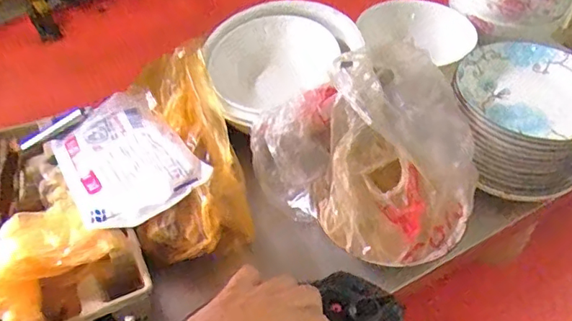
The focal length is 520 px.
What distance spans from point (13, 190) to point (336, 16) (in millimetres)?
542

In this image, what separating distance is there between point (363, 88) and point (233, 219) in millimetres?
231

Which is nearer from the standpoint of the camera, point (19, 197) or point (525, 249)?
point (19, 197)

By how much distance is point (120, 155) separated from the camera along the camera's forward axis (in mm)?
663

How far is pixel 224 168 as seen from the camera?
0.666m

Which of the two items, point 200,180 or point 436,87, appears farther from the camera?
point 436,87

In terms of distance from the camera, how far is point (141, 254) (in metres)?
0.617

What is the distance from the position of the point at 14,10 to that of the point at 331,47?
0.888 meters

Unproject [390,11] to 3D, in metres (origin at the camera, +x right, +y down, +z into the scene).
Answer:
(0.174, -0.249, 0.870)

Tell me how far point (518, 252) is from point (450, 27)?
38.9 cm

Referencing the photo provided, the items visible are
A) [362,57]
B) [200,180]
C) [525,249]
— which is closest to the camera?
[200,180]

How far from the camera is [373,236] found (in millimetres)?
620

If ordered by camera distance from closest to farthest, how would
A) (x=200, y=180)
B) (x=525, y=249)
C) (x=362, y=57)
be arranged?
(x=200, y=180) < (x=362, y=57) < (x=525, y=249)

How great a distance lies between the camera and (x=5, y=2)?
4.172 feet

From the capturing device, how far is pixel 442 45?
0.884 meters

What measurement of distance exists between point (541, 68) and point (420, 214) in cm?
30.6

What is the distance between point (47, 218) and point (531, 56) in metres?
0.675

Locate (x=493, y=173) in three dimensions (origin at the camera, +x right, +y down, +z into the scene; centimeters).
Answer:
(26.4, 1.6, 66.1)

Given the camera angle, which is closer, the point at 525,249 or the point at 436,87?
the point at 436,87

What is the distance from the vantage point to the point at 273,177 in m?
0.690

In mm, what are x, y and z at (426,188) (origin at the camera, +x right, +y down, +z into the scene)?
(165, 33, 609)

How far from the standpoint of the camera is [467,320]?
2.465 ft

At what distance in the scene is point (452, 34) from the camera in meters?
0.890
